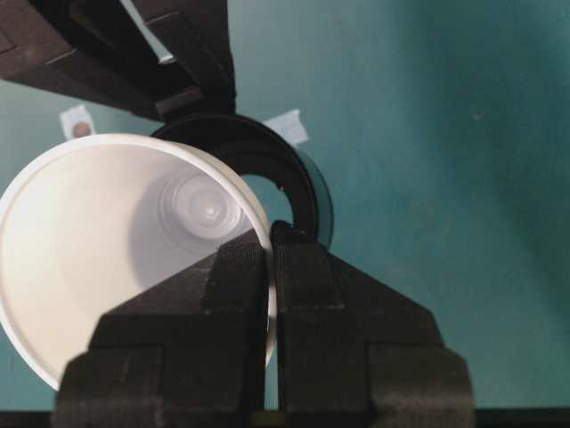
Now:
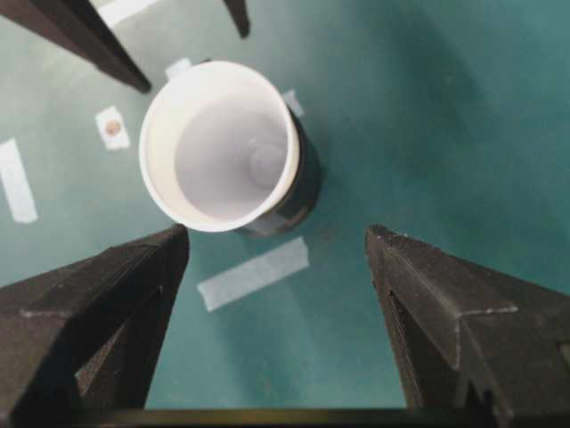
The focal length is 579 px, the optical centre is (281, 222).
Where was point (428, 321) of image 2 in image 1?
on the gripper
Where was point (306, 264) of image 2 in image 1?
hidden
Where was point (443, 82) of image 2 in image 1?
[470, 118]
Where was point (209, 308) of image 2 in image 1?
hidden
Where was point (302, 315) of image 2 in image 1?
hidden
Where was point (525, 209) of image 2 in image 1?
[545, 274]
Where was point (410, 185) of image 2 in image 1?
[422, 233]
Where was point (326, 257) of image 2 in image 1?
hidden
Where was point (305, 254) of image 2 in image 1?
hidden
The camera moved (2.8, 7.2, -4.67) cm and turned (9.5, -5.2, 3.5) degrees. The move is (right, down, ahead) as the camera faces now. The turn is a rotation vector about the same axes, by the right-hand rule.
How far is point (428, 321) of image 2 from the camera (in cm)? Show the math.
Same point in image 1: it moves with the camera, so can't triangulate
Depth: about 11.0 cm
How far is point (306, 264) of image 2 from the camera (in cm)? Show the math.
Same point in image 1: hidden, so can't triangulate
Depth: about 34.5 cm
